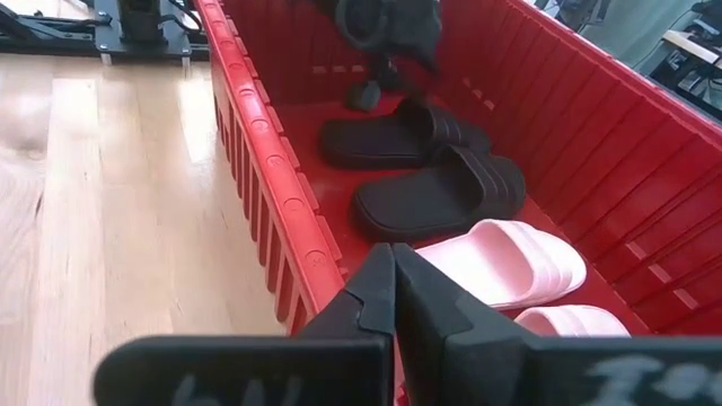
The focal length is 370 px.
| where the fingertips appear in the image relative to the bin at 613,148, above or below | Below. |
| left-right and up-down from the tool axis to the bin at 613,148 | Right by 11.4 inches, then down by 1.4 inches. |
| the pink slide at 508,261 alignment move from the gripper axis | Right by 5.8 inches, then down by 5.7 inches. |
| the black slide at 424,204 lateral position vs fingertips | Right by 2.5 inches. |
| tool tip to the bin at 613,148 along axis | 13.2 inches. |
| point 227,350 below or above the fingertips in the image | Below. |
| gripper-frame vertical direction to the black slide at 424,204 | Down. |
